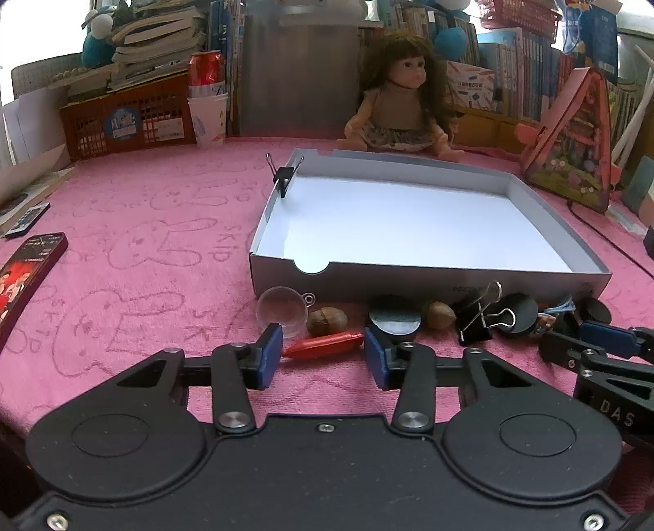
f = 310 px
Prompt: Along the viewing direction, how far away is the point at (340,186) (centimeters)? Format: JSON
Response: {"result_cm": 35}

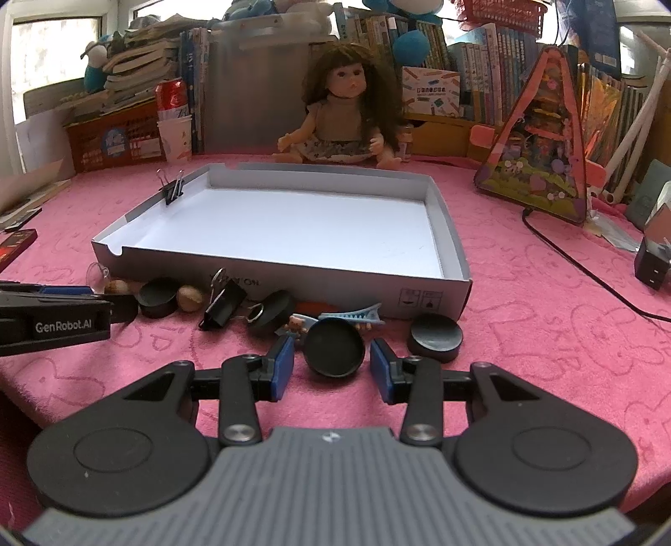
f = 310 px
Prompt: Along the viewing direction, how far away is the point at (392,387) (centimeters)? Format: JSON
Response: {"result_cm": 9}

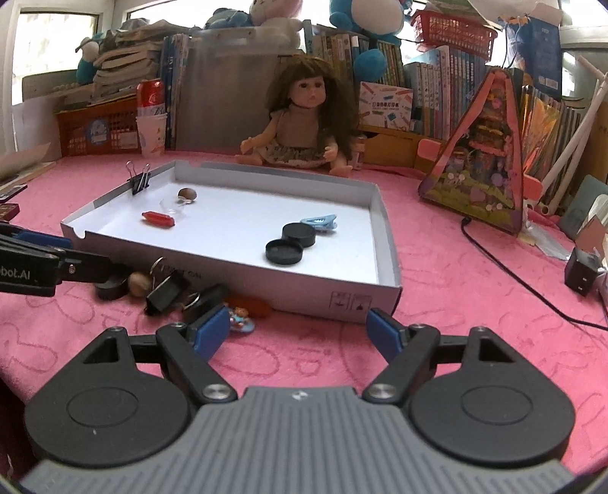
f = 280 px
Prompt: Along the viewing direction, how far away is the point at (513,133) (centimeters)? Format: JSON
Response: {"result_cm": 31}

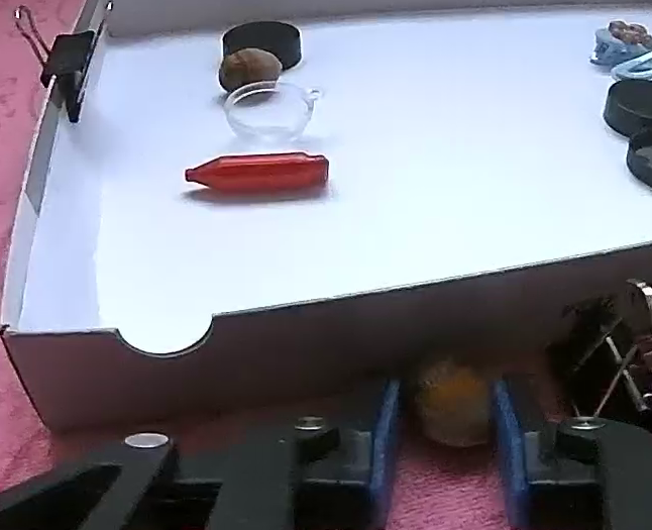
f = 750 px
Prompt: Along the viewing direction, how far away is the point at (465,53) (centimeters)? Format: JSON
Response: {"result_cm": 32}

